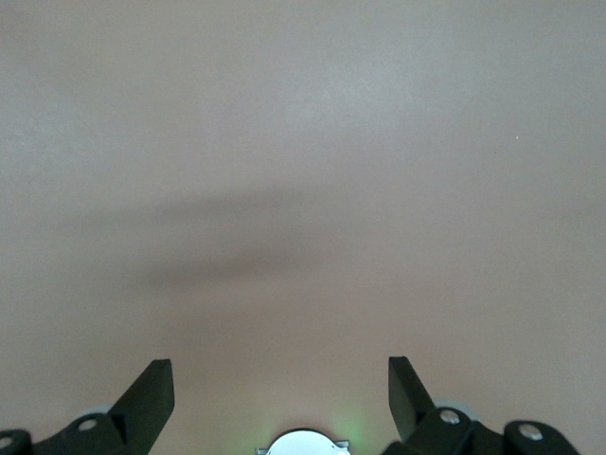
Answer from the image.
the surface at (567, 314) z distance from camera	66 cm
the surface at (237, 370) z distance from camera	69 cm
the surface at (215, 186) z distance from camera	60 cm
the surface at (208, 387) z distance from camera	70 cm
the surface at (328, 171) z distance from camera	60 cm
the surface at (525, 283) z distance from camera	65 cm
